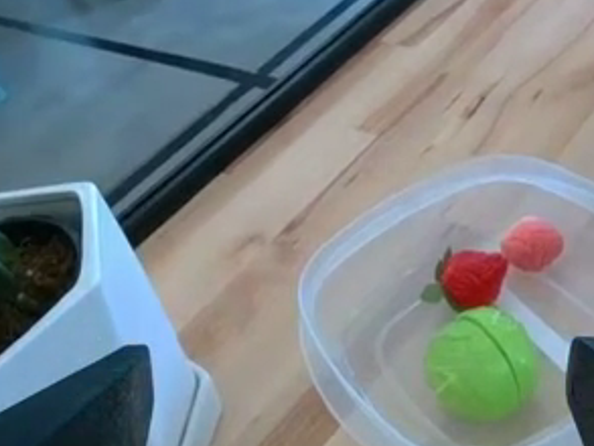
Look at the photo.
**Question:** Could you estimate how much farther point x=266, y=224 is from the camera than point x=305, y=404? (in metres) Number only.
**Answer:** 0.120

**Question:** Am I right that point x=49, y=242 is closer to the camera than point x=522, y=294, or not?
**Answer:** yes

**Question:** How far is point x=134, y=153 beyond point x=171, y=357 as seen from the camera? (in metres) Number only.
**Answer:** 2.135

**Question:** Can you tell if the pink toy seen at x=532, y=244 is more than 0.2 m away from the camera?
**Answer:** yes

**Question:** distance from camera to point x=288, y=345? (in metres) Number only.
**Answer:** 0.384

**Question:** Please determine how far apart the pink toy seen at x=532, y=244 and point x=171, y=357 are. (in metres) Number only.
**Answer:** 0.202

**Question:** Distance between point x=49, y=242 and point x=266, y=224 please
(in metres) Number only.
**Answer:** 0.191

